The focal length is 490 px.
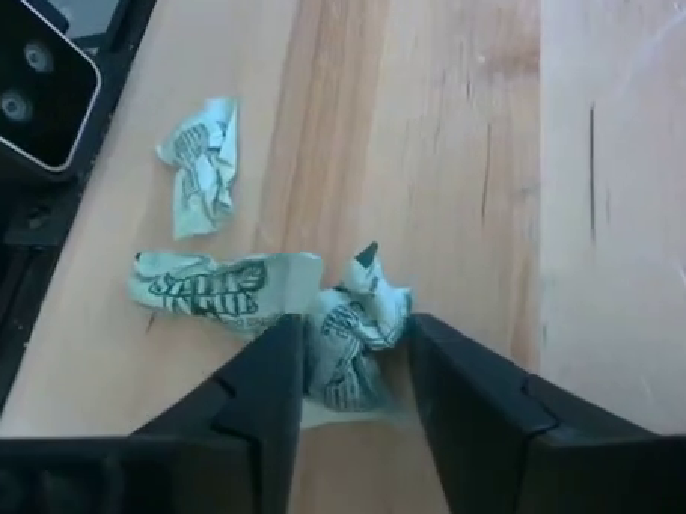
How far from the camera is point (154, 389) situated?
122mm

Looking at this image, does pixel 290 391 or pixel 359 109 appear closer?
pixel 290 391

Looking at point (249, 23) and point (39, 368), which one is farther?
point (249, 23)

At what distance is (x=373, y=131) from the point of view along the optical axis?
13.3cm

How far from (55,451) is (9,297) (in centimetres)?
14.0

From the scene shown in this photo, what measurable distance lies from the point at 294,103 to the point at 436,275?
0.226ft

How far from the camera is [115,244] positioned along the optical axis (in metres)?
0.143

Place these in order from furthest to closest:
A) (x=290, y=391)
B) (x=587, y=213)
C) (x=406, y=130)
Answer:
(x=406, y=130) → (x=587, y=213) → (x=290, y=391)

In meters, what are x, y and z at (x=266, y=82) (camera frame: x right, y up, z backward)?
(-0.024, 0.054, -0.152)

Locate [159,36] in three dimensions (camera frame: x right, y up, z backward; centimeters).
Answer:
(-6.7, 8.1, -17.7)

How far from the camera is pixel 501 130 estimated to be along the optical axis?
0.403 ft

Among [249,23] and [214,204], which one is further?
[249,23]

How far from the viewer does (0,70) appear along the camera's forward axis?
13.1cm

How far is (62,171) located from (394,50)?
0.107 metres

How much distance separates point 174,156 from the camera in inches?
5.78

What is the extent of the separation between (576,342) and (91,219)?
0.138 meters

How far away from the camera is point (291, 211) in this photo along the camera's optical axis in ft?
0.429

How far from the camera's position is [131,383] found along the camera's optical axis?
124 millimetres

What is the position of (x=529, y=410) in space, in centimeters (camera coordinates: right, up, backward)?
(2.5, -2.0, -6.6)

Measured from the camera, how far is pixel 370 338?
10.0 centimetres

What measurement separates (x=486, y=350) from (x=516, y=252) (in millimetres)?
31

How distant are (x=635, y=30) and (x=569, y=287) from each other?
0.226 ft

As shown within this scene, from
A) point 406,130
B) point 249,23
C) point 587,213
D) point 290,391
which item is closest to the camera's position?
point 290,391
